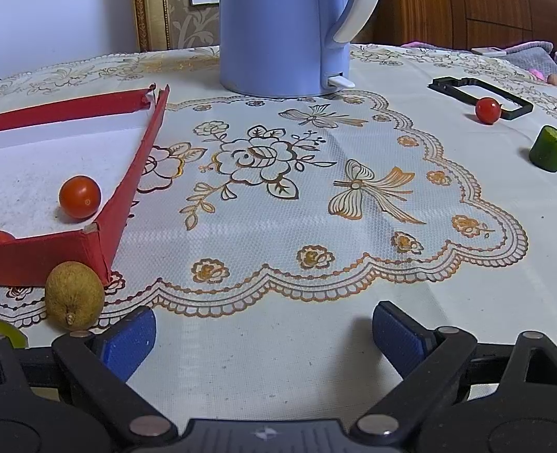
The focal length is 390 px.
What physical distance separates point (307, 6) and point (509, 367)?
0.35 meters

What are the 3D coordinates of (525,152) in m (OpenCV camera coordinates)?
(0.222, -0.065, 0.294)

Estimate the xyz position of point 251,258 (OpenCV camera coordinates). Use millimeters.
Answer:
(-13, 16, 192)

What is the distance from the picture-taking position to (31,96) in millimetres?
426

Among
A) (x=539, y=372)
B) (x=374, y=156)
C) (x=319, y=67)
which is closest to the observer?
(x=539, y=372)

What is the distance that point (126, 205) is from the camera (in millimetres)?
198

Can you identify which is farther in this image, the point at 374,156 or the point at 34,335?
the point at 374,156

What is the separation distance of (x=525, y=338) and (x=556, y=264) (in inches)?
5.56

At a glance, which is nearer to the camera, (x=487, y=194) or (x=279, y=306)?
(x=279, y=306)

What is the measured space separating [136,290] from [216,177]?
4.11 inches

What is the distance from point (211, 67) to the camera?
0.48m

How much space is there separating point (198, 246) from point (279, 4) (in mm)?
255

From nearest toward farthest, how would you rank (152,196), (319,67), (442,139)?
(152,196)
(442,139)
(319,67)

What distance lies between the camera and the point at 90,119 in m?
0.30

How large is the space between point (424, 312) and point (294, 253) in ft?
0.23

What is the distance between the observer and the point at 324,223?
214 millimetres

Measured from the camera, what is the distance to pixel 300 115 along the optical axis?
338 mm

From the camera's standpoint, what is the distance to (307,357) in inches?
5.75

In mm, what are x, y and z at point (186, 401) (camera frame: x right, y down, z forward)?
(-33, 64, 129)

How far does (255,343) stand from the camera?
0.15m

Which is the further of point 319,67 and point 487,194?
point 319,67

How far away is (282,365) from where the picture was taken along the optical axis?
143 mm

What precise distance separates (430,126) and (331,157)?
0.391ft
